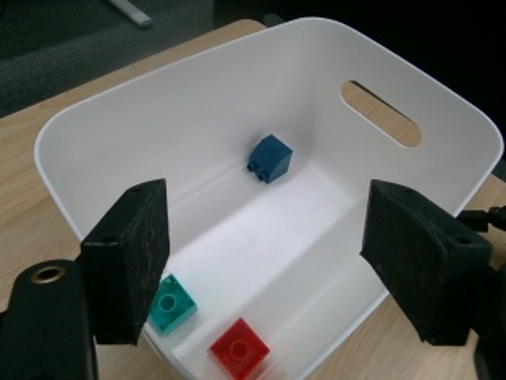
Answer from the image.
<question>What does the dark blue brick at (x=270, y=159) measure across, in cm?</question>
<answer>4.0 cm</answer>
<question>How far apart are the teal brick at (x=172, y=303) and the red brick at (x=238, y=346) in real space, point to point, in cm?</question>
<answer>5.9 cm</answer>
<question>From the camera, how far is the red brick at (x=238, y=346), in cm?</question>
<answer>25.6 cm</answer>
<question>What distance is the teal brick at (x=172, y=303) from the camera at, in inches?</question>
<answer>10.5 in</answer>
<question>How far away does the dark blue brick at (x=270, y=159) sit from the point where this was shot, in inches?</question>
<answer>13.8 in</answer>
